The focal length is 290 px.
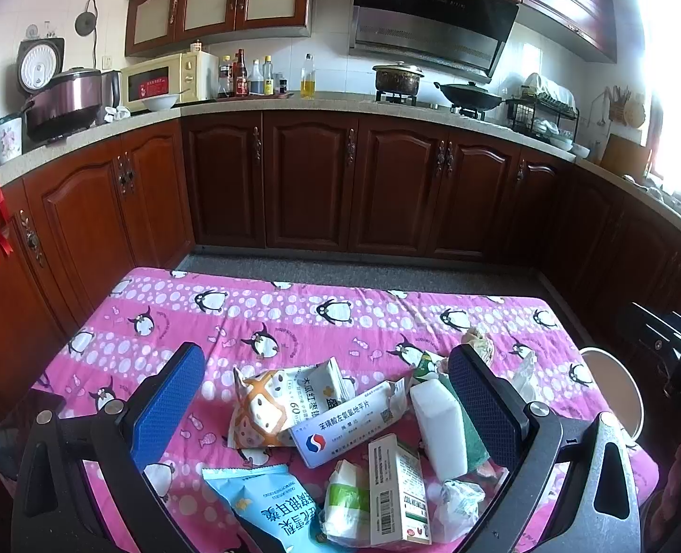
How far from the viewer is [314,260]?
149.0 cm

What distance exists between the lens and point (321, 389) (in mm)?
289

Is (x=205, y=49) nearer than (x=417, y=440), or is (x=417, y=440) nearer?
(x=417, y=440)

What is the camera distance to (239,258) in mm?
1443

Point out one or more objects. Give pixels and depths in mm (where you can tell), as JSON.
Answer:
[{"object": "barcode", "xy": [386, 512], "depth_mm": 163}, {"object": "long white medicine box", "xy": [344, 423], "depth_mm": 256}, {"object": "light-blue snack wrapper", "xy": [279, 521]}, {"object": "orange-patterned packet", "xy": [264, 407], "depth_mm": 254}]

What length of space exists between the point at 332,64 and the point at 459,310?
5.211ft

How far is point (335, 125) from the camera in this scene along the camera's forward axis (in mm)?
1095

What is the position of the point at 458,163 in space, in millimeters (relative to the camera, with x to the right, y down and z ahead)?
(544, -509, 1187)

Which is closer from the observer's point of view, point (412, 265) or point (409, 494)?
point (409, 494)

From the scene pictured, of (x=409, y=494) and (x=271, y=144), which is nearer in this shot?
(x=409, y=494)

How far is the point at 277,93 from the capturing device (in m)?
1.320

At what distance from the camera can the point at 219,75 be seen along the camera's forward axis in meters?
1.151

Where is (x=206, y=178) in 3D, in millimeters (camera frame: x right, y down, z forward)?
(-622, -457, 1199)

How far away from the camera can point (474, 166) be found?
119.1cm

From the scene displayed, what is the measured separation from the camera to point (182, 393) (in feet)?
0.288

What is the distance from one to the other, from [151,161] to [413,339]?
3.619 feet

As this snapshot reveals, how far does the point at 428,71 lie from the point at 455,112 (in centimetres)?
34.8

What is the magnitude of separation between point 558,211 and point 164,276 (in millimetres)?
1809
